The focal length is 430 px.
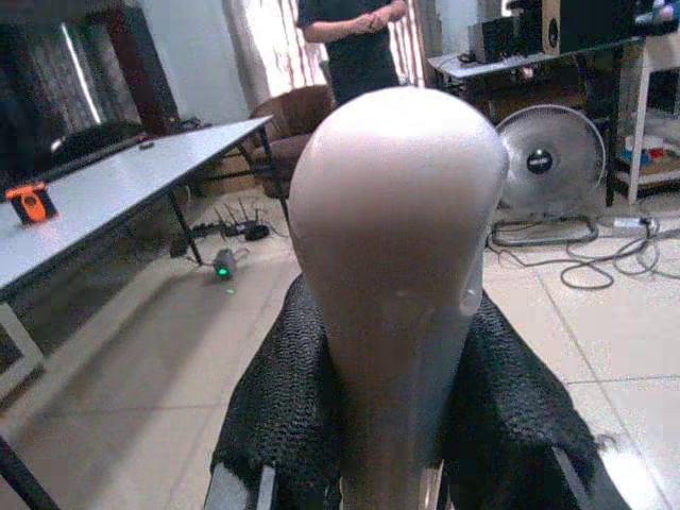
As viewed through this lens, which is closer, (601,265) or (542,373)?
(542,373)

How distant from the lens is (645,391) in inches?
38.24

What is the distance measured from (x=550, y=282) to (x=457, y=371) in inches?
58.12

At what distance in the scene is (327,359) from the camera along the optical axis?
63mm

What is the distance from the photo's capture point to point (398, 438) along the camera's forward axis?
0.067 metres

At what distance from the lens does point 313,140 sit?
66mm

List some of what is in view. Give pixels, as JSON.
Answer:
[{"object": "broom handle", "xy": [396, 244]}]

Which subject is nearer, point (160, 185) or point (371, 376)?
point (371, 376)

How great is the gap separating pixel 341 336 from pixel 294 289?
0.065ft

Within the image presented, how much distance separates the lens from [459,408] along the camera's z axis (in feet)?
0.223

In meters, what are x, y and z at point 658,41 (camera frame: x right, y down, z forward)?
(1.058, -0.723, 1.460)

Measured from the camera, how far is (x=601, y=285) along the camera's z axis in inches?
51.98

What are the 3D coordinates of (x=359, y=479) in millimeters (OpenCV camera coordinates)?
(3, 39, 76)

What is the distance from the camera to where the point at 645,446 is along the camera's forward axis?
34.17 inches

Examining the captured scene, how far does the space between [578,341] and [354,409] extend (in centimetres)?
125.3

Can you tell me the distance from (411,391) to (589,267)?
5.151 feet

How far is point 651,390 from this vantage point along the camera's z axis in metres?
0.971

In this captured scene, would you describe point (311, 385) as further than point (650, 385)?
No
